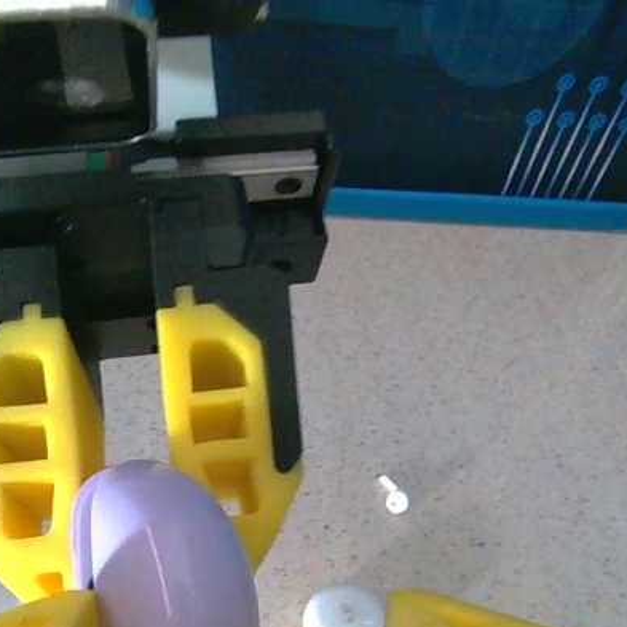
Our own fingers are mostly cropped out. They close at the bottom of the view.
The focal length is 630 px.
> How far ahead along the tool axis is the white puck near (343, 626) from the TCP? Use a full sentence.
The approach-axis offset between the TCP and the white puck near (343, 626) is 19.0cm.
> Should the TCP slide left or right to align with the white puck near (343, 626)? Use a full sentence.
Compared with the jaws, the white puck near (343, 626) is off to the right.
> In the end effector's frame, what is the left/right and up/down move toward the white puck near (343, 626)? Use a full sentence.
The in-plane displacement from the gripper axis to the white puck near (343, 626) amounts to 5.9cm right and 20.5cm down.
